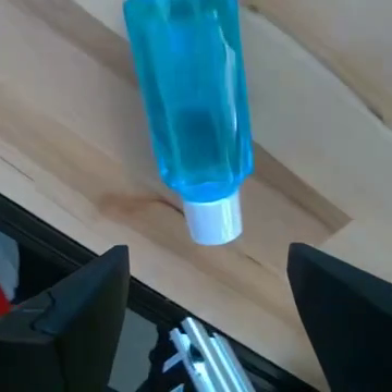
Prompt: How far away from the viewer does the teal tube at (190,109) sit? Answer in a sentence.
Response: In this image, the depth of the teal tube at (190,109) is roughly 4.4 inches.

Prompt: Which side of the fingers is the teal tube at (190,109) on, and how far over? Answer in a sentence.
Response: In the left-right direction, the teal tube at (190,109) is displaced from the claw by 0.3 inches left.

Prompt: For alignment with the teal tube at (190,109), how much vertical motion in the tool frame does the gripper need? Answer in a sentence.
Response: From the hand camera's perspective, the teal tube at (190,109) is offset from the gripper centerline by 1.7 inches up.

